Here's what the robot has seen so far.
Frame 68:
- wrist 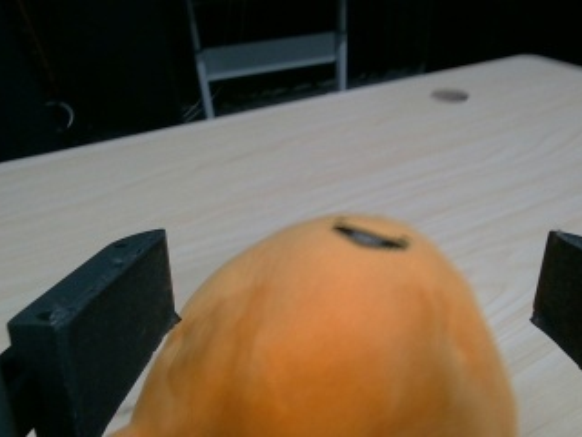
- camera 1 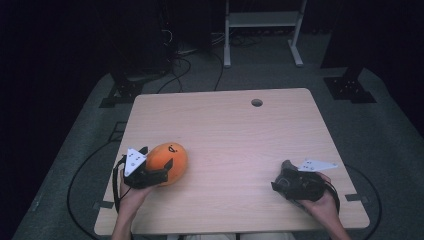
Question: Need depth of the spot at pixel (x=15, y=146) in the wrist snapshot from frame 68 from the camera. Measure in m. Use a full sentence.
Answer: The scene depth at the spot at pixel (x=15, y=146) in the wrist snapshot from frame 68 is 1.35 m.

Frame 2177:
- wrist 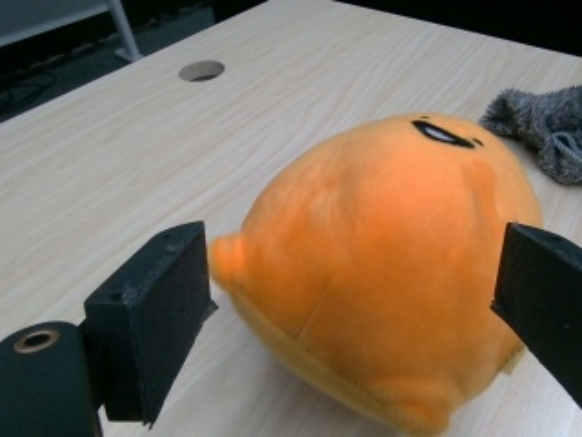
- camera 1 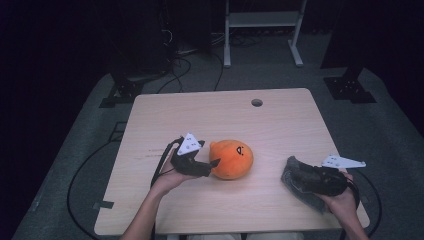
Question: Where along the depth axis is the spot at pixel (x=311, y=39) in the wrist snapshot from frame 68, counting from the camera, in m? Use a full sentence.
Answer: The z-distance from the camera to the spot at pixel (x=311, y=39) in the wrist snapshot from frame 68 is 2.04 m.

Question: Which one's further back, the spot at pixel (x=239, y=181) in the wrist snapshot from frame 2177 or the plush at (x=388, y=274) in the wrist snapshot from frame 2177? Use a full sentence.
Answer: Of the pair the spot at pixel (x=239, y=181) in the wrist snapshot from frame 2177 and the plush at (x=388, y=274) in the wrist snapshot from frame 2177, the one farther out is the spot at pixel (x=239, y=181) in the wrist snapshot from frame 2177.

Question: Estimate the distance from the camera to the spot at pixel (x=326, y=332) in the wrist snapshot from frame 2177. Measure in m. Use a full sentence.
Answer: Judging by eye, the spot at pixel (x=326, y=332) in the wrist snapshot from frame 2177 is 0.14 m from the camera.

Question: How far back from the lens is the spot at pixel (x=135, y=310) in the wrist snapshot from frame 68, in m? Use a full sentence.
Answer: The estimated depth of the spot at pixel (x=135, y=310) in the wrist snapshot from frame 68 from the camera is 0.08 m.

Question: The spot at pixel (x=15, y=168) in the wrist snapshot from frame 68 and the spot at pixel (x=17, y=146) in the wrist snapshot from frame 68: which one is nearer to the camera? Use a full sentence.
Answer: From the camera's viewpoint, the closer of the spot at pixel (x=15, y=168) in the wrist snapshot from frame 68 and the spot at pixel (x=17, y=146) in the wrist snapshot from frame 68 is the spot at pixel (x=15, y=168) in the wrist snapshot from frame 68.

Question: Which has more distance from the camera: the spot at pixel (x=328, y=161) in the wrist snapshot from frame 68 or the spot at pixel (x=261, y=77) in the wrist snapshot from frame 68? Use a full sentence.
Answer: Comparing the spot at pixel (x=261, y=77) in the wrist snapshot from frame 68 with the spot at pixel (x=328, y=161) in the wrist snapshot from frame 68, the object at greater depth is the spot at pixel (x=261, y=77) in the wrist snapshot from frame 68.

